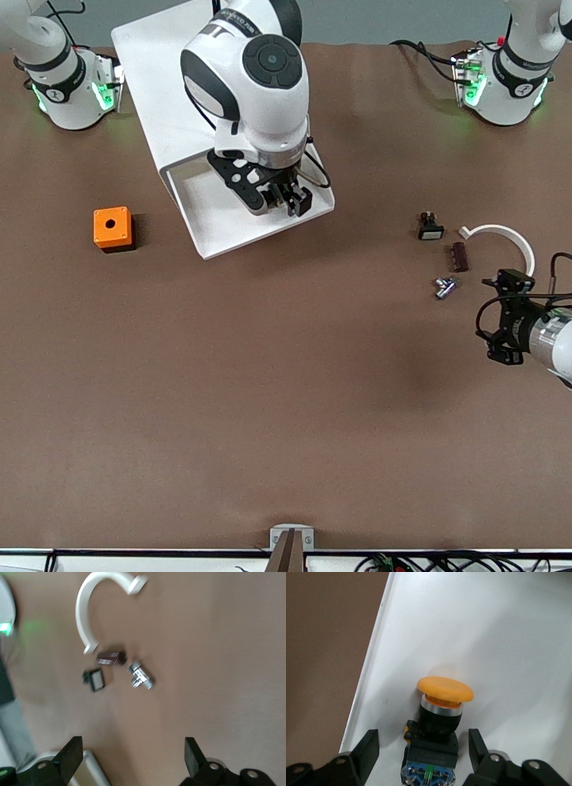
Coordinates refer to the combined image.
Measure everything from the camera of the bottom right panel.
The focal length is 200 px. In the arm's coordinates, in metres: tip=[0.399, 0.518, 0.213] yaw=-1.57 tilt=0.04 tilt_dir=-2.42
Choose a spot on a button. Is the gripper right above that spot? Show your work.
Button: at (437, 732)
Spot straight below the gripper: (423, 735)
Gap right in the picture: about 0.010 m
Gap up in the picture: about 0.020 m
Picture right, in the arm's axes = (cos(yaw), sin(yaw)) = (cos(-1.57), sin(-1.57)) = (0.001, -1.000)
Picture up, in the arm's axes = (-sin(yaw), cos(yaw)) = (1.000, 0.001)
Move = gap right * picture right + gap up * picture up = 0.010 * (0.001, -1.000) + 0.020 * (1.000, 0.001) = (0.020, -0.010) m
Target = tip + move = (0.399, 0.518) + (0.020, -0.010) = (0.419, 0.508) m
Length of the move = sqrt(0.020^2 + (-0.010)^2) = 0.022 m
Lined up (within 0.02 m)? 0.022 >= 0.02, so no
